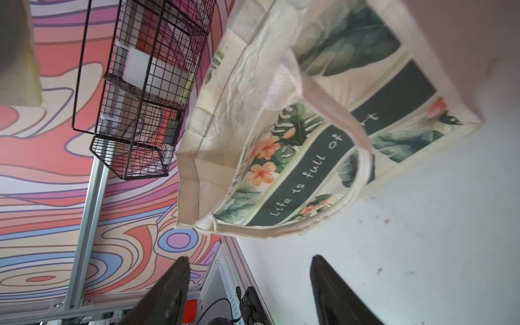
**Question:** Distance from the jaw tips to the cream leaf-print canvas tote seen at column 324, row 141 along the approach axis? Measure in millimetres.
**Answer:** 137 millimetres

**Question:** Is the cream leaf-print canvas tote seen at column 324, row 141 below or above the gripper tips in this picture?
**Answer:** above

